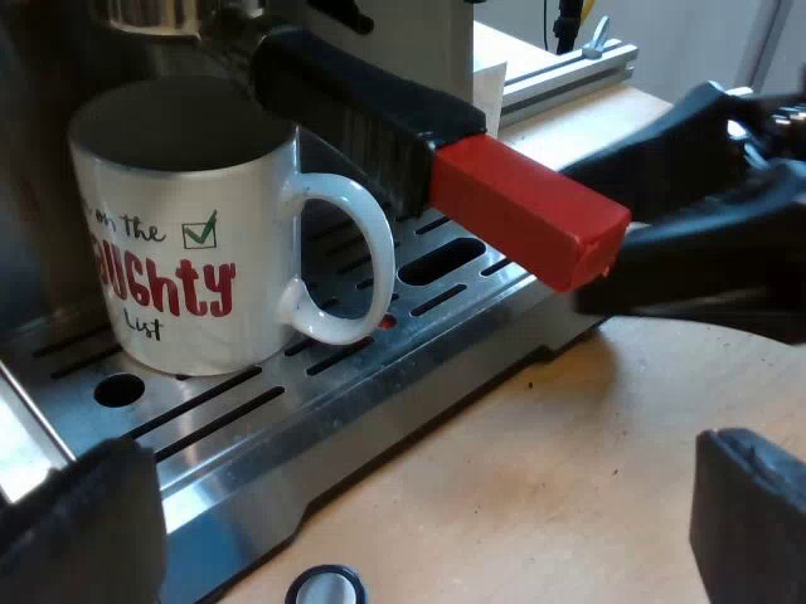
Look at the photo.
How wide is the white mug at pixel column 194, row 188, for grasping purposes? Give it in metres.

0.103

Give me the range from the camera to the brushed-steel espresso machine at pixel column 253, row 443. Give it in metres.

0.290

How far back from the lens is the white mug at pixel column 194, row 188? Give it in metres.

0.258

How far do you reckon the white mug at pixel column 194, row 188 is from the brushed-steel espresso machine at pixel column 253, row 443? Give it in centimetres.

9.8

